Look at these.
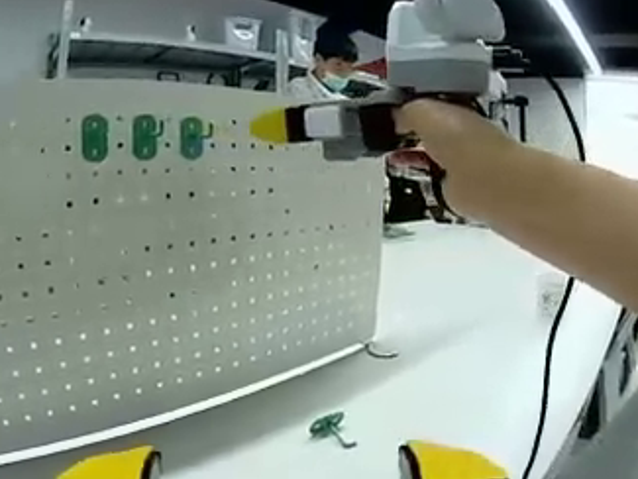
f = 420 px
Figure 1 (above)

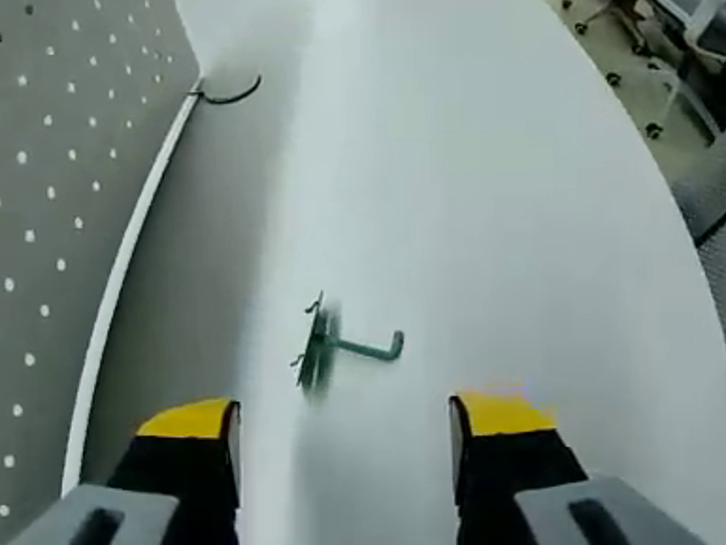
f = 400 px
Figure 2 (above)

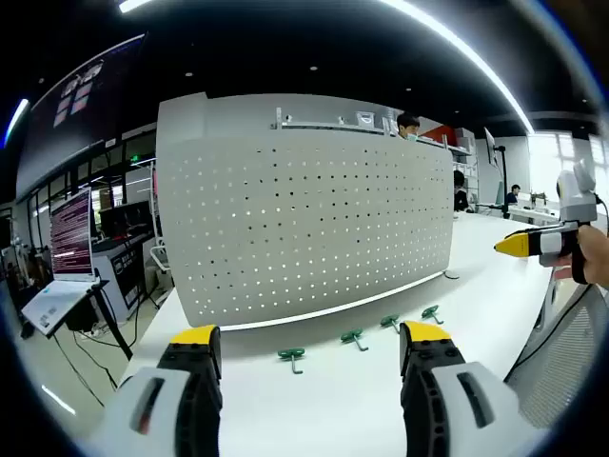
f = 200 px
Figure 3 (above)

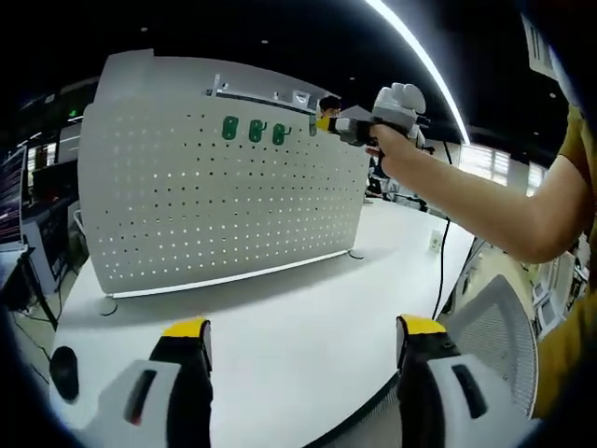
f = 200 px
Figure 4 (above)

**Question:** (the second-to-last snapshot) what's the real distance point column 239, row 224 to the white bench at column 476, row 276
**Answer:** About 65.6 cm

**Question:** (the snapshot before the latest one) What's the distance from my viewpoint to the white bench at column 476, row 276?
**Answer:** About 44.4 cm

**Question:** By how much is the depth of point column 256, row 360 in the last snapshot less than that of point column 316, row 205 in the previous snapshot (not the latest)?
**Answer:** 12.7 cm

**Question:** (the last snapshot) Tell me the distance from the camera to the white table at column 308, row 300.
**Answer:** About 38.5 cm

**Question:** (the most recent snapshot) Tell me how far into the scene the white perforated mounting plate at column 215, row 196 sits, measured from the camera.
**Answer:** About 33.2 cm

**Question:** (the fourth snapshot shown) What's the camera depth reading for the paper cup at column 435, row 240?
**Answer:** About 72.1 cm

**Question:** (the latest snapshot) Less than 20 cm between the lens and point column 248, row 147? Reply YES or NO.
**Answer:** NO

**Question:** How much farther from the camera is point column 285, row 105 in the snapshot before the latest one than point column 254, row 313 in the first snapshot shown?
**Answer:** 210.4 cm

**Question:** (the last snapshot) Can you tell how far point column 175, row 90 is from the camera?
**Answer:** About 175.4 cm

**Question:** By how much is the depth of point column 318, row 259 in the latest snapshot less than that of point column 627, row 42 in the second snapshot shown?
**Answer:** 95.0 cm

